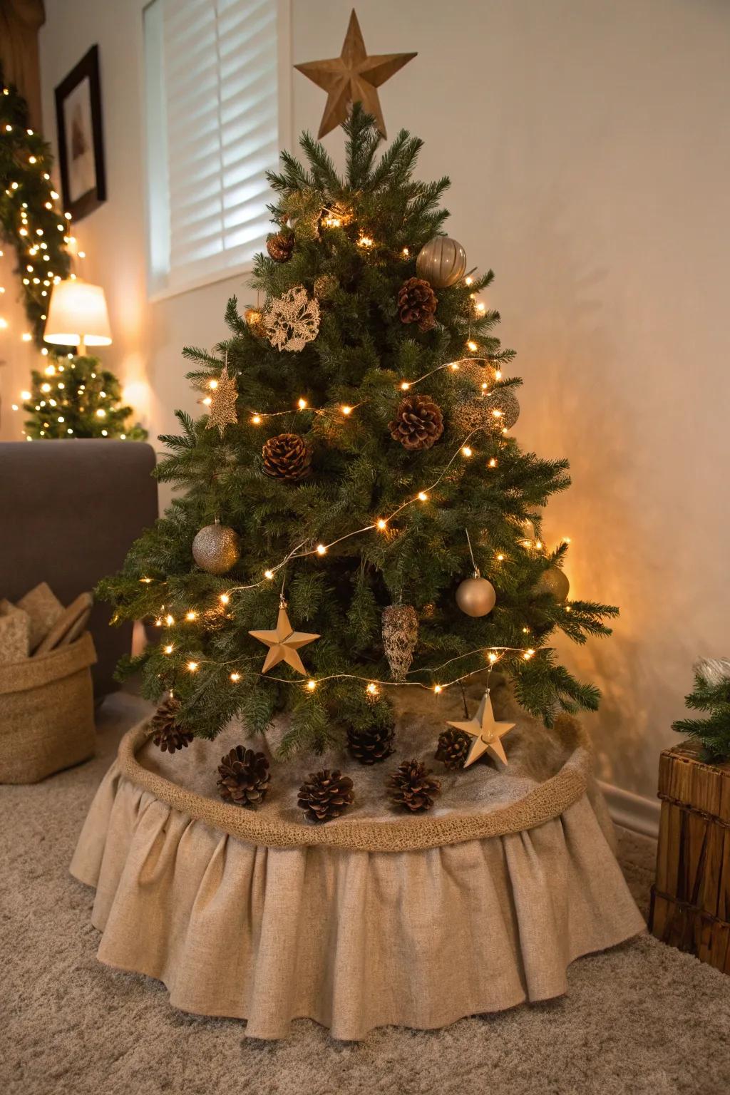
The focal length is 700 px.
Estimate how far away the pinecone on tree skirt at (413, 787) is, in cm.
108.9
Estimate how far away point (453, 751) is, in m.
1.243
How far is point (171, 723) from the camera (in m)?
1.202
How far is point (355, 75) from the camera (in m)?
1.332
